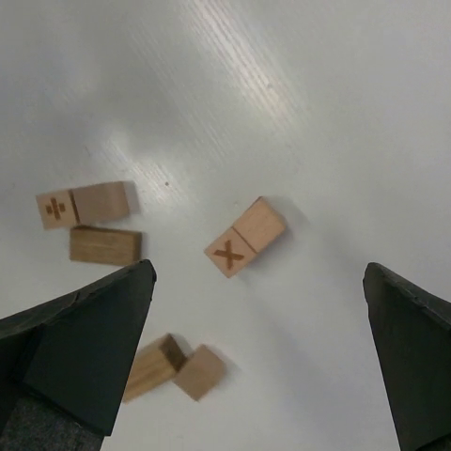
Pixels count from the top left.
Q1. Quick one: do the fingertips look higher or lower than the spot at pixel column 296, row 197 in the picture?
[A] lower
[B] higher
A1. A

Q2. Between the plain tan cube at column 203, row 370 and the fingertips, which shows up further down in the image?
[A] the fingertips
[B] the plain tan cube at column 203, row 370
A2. B

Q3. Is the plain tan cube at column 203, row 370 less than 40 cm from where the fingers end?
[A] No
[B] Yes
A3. B

